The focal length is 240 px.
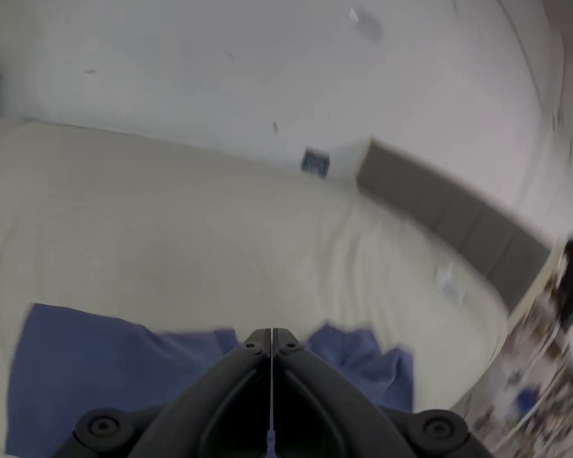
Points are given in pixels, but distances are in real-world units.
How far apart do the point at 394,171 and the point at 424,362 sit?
102.4 cm

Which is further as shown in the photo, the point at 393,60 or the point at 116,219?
the point at 393,60

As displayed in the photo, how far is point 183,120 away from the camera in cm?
100.1

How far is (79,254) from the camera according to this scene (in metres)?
0.249

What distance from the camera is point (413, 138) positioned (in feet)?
5.254

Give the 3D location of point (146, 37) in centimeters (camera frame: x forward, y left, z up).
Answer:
(71.2, 61.7, 86.6)

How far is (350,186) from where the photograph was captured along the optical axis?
1.394 meters

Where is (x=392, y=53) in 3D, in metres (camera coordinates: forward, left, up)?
(1.183, -0.701, 1.129)

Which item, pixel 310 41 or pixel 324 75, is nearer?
pixel 310 41

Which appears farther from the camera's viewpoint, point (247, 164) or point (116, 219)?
point (247, 164)

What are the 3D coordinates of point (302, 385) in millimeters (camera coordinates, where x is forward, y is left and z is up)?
(64, -5, -49)

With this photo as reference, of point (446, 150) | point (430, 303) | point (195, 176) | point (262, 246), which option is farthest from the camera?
point (446, 150)

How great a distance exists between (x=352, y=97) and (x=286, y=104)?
1.411 feet

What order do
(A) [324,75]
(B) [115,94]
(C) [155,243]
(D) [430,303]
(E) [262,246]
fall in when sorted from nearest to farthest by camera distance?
(C) [155,243], (E) [262,246], (D) [430,303], (B) [115,94], (A) [324,75]

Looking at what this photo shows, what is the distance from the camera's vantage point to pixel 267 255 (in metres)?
0.447

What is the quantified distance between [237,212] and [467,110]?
2.410 metres

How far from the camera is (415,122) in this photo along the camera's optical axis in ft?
5.015

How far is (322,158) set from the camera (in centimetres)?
140.6

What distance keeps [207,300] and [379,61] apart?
5.275 feet

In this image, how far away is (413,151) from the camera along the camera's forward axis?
1663 millimetres

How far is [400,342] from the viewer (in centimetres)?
37.4

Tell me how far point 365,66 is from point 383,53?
0.191 m

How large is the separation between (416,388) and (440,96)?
206.5 cm
